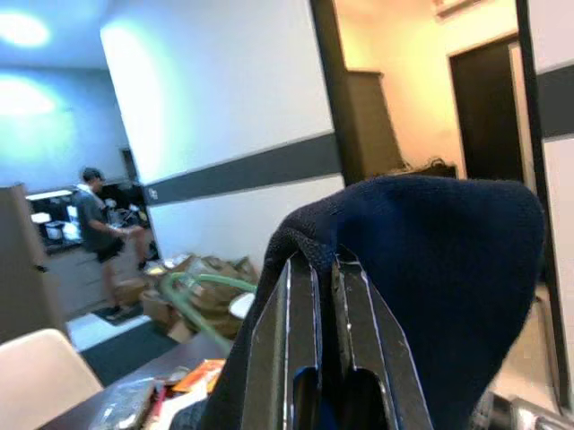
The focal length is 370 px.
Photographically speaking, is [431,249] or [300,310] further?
[431,249]

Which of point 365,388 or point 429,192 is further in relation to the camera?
point 429,192

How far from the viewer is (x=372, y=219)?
0.338 ft

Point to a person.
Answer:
(94, 225)

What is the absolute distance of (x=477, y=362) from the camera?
4.50 inches

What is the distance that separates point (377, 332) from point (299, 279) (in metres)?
0.020

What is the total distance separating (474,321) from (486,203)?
3.7cm

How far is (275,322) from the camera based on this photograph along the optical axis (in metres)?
0.073

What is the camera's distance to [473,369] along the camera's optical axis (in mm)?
114

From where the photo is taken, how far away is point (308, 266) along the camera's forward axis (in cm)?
8.6

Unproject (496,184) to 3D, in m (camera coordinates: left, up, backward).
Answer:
(-0.066, 0.009, -0.115)

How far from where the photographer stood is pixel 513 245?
113 mm

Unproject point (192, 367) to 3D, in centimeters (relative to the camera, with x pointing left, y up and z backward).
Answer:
(20.4, -32.1, -75.3)

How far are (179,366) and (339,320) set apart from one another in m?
0.785

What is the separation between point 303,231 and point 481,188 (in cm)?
6.2

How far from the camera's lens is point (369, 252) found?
0.104m

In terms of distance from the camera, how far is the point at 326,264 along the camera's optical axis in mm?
87
